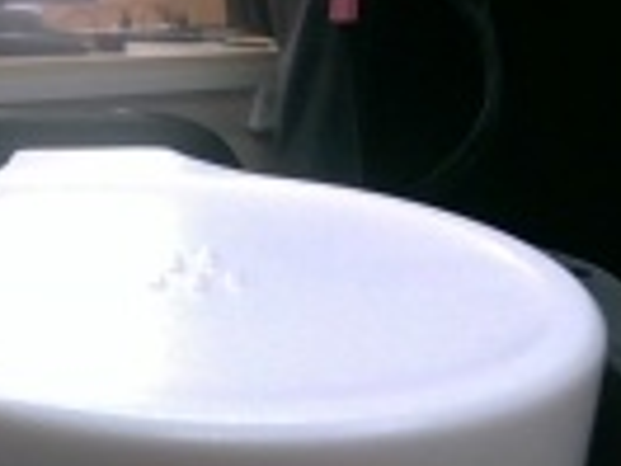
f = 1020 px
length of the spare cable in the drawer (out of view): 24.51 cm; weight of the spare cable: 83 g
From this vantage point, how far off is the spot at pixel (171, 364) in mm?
63 millimetres
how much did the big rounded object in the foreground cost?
can't tell from a photo
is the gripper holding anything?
nothing that i can see
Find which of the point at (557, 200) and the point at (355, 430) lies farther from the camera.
the point at (557, 200)
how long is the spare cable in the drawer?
the spare cable is 24.51 cm long.
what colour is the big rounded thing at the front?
it's white.
